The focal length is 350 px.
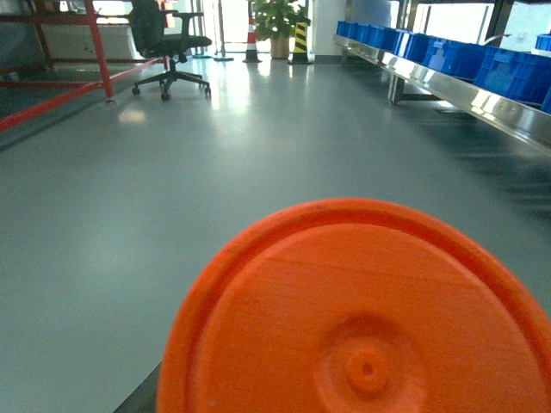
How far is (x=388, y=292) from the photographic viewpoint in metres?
0.076

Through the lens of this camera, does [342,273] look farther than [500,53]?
No

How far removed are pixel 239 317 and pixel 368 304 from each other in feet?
0.094

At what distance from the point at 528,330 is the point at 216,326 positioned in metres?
0.067

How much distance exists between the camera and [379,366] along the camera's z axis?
72 mm

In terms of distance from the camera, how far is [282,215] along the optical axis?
8.1cm

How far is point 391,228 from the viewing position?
0.079m

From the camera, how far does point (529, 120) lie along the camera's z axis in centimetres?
109.9

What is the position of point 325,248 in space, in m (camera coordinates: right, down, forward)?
(0.010, 0.008, 0.079)

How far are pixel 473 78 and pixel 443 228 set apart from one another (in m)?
1.849

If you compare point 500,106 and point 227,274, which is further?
point 500,106

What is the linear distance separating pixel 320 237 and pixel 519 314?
4.6cm

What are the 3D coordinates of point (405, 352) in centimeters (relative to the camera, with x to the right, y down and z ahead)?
(2.6, 3.0, 7.4)

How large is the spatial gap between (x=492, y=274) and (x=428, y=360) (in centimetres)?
2.4

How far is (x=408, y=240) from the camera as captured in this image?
78mm

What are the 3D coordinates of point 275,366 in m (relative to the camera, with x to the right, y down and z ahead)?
(-0.001, 0.033, 0.073)

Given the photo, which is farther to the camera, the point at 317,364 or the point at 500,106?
the point at 500,106

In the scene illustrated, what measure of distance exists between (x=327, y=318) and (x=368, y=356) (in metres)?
0.011

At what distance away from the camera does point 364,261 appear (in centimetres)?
7.8

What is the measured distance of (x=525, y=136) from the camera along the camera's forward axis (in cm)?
111.3

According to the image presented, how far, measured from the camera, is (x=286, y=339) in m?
0.075
